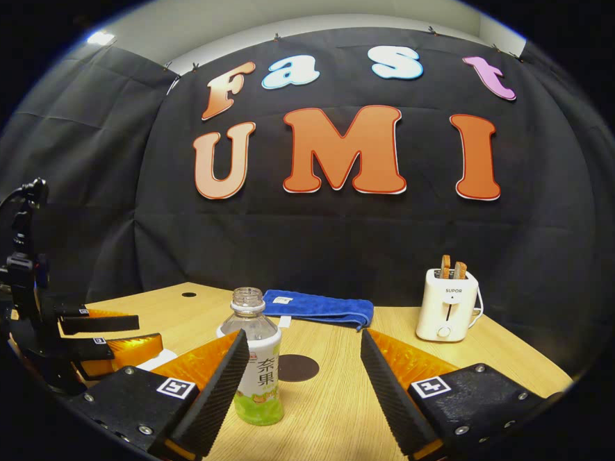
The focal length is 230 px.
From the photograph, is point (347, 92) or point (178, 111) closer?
point (347, 92)

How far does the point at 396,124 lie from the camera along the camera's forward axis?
534 millimetres

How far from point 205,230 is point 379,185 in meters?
0.603

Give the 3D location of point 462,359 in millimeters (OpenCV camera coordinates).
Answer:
(303, 279, 280)

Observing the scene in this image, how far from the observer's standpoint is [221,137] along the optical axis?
0.729 m

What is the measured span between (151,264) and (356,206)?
87.8 cm

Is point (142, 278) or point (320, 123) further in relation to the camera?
point (142, 278)

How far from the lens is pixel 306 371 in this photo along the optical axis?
0.316 metres

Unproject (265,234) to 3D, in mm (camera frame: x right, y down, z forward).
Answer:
(-130, 13, 675)

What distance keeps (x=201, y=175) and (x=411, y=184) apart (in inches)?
28.07

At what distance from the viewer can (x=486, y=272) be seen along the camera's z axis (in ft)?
1.532

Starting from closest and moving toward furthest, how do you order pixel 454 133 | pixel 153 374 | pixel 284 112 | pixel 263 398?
1. pixel 153 374
2. pixel 263 398
3. pixel 454 133
4. pixel 284 112

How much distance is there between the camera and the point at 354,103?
575 mm

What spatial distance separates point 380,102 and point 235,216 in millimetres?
623

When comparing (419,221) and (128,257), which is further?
(128,257)

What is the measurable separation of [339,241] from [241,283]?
370 millimetres

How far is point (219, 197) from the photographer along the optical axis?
28.33 inches

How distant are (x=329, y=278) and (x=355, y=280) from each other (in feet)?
0.246

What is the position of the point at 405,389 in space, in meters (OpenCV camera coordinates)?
(0.043, 0.076, 0.064)

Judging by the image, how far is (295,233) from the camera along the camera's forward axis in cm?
64.8

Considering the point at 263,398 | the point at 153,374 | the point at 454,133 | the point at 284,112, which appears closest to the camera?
the point at 153,374

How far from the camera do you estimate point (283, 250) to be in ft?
2.177

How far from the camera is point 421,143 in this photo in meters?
0.514
